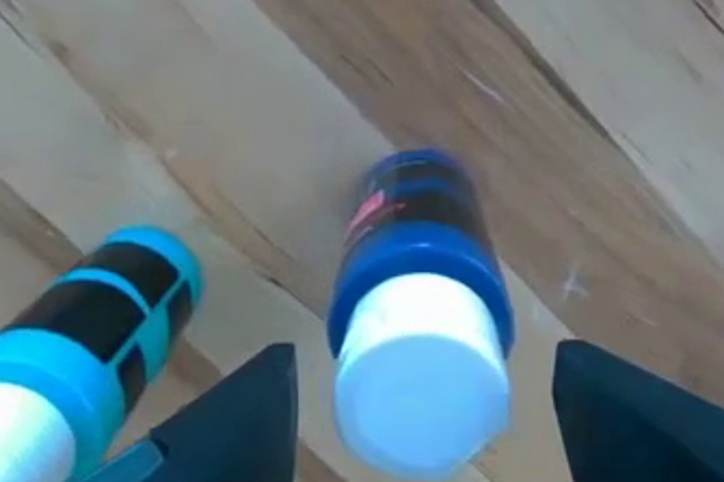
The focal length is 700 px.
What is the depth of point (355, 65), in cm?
18.1
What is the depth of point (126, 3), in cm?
17.9
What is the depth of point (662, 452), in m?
0.074
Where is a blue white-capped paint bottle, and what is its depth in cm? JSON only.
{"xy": [418, 310], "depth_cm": 10.6}
